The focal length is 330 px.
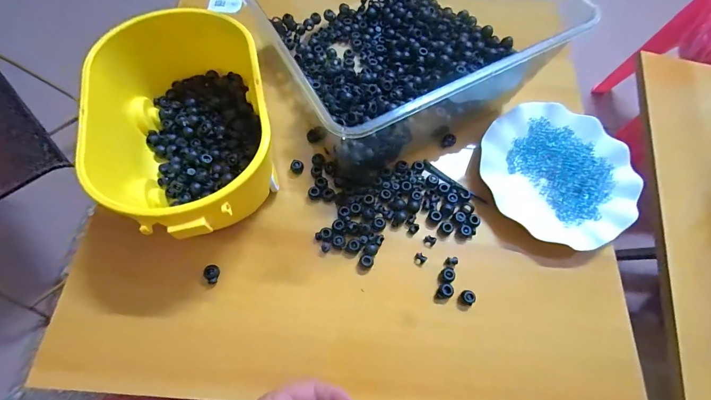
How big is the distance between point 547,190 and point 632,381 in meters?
0.210

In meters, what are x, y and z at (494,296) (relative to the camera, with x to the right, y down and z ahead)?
(0.154, 0.106, 0.366)

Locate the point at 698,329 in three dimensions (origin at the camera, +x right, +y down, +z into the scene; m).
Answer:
(0.360, 0.136, 0.347)

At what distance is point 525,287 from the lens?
1.207 ft

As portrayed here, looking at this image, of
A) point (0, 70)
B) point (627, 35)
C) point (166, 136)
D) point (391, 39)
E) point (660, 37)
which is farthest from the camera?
point (627, 35)

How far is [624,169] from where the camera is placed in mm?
403

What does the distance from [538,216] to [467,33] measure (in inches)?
9.84

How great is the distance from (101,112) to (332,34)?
12.22 inches

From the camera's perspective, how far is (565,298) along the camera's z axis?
364 millimetres

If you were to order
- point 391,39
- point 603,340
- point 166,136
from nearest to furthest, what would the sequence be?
point 603,340 → point 166,136 → point 391,39

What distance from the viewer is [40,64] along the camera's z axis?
783 millimetres

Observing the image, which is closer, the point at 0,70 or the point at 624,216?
the point at 624,216

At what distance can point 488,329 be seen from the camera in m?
0.356

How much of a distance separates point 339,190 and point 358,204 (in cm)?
2.9

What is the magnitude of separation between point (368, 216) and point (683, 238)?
388 mm

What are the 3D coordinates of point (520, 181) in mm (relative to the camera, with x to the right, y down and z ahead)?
(202, -23, 405)

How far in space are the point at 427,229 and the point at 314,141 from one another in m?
0.186

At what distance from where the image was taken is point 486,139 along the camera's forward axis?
0.410m

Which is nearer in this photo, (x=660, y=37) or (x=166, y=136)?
(x=166, y=136)

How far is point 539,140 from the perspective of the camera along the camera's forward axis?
420 millimetres

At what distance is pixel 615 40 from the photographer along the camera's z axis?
105.7cm

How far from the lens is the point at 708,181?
45.3cm
